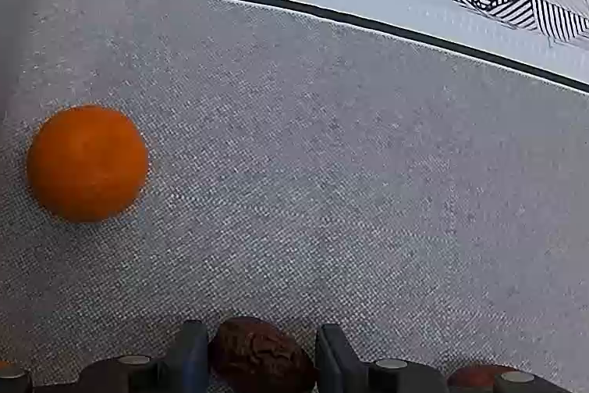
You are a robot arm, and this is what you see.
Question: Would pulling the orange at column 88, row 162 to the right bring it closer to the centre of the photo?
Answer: Yes

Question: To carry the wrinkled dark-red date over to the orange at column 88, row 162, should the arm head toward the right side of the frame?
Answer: No

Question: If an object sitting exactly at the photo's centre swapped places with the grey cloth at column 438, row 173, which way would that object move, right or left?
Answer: Right

